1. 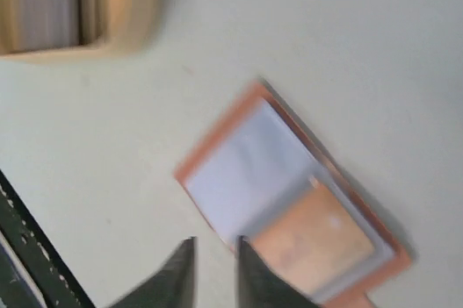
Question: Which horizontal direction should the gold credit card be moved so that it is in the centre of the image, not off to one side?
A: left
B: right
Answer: A

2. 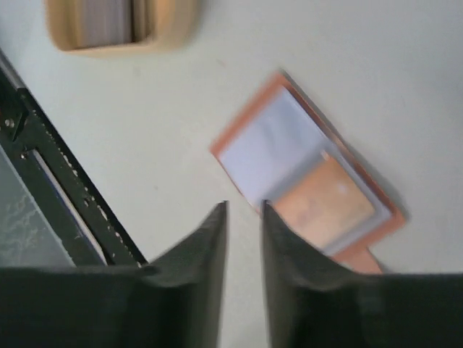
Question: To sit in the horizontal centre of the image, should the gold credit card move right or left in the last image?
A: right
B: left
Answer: B

